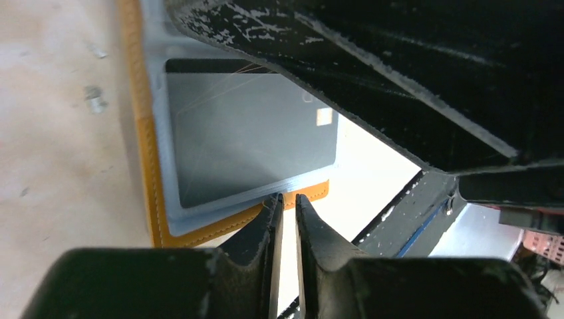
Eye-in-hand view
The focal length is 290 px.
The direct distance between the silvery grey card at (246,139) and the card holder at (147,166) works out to 4 cm.
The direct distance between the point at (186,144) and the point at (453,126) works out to 9 cm.
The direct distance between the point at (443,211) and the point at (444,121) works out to 29 cm.
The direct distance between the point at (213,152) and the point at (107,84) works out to 4 cm.
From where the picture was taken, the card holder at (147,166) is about 10 cm away.
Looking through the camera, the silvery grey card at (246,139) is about 13 cm away.
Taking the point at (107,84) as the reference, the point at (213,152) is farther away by 3 cm.
